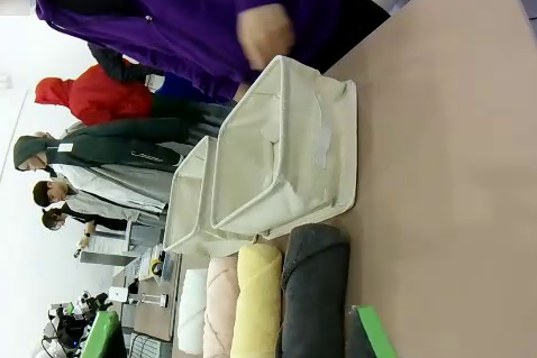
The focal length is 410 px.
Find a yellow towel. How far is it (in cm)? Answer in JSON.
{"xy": [256, 329], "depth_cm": 64.8}
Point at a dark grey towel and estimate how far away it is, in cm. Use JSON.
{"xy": [311, 340], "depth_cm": 49.2}
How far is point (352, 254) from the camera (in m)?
0.55
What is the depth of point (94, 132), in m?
2.02
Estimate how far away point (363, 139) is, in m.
0.57
